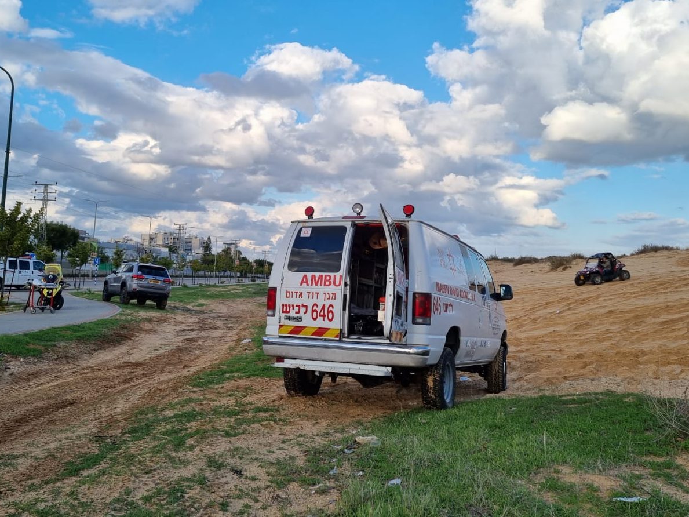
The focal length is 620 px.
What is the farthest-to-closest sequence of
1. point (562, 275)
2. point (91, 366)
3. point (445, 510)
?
point (562, 275) → point (91, 366) → point (445, 510)

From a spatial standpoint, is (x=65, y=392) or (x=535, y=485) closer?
(x=535, y=485)

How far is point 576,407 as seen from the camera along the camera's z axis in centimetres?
714

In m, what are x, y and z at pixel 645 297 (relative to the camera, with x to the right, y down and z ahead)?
(11.17, 1.45, 22.57)

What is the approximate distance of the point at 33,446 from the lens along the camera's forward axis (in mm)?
5994

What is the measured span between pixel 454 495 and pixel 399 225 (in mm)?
3927

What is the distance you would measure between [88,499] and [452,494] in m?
2.62

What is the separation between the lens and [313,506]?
4437 millimetres

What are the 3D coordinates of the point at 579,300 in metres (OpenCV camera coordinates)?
(9.59, 1.71, 24.85)

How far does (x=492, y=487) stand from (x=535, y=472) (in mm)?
665

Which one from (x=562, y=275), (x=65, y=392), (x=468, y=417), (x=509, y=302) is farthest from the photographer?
(x=562, y=275)

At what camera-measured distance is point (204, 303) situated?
110 ft

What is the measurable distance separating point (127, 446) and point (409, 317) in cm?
329

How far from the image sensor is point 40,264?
39.3 meters

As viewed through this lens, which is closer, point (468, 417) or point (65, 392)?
point (468, 417)

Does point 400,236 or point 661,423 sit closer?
point 661,423

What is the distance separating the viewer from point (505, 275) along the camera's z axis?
45762mm

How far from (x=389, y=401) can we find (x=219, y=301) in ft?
98.1

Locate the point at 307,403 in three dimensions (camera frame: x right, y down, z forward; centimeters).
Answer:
(-49, 195, 832)

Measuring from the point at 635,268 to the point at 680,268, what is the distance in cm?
412

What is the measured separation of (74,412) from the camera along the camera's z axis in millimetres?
7592

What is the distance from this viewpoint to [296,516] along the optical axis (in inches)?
168

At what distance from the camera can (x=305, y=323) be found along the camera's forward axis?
24.6 feet
